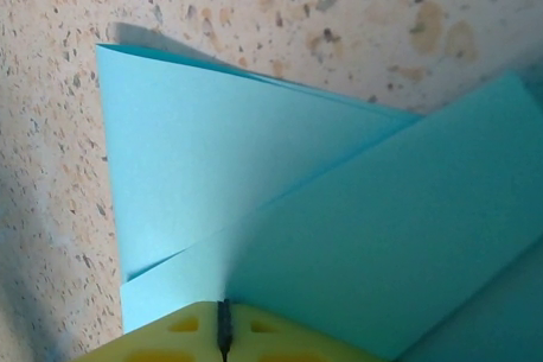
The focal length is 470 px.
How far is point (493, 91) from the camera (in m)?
0.048
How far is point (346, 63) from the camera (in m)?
0.060
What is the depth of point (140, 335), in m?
0.075
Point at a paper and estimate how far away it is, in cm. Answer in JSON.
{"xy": [374, 251], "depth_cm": 6.6}
